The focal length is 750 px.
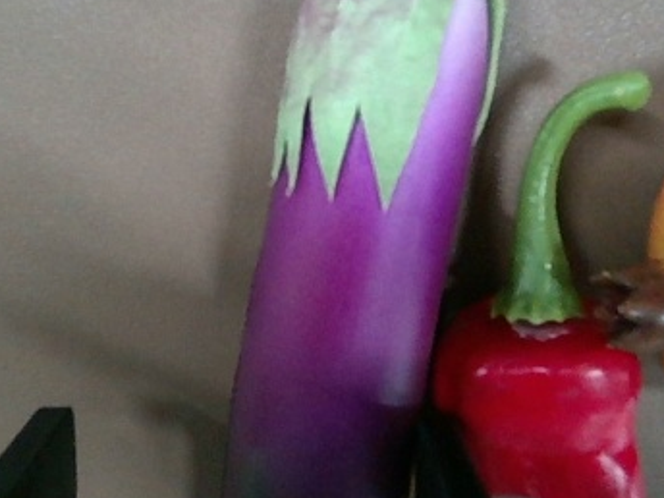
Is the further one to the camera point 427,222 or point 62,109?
point 62,109

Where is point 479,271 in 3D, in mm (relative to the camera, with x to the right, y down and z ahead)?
(32, 5, 167)

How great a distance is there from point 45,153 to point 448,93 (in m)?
0.085

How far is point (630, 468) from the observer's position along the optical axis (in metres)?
0.146

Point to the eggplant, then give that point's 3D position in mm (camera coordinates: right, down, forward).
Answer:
(346, 294), at (2, 8, 129)

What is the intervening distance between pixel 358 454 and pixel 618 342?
0.168 ft

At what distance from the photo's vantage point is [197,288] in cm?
16.5

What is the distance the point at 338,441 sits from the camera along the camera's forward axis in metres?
0.135

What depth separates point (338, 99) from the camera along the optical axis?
0.395 feet

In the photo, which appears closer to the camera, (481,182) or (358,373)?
(358,373)

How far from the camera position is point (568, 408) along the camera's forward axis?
0.142 meters

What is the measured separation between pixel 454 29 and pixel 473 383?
0.067m

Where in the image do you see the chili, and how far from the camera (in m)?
(549, 394), 0.142 m

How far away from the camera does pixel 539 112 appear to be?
0.513 feet

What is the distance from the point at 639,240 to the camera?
0.167m

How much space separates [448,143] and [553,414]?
55mm

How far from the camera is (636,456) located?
0.486 ft

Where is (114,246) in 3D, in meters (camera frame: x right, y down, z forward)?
(-0.047, -0.001, 0.161)
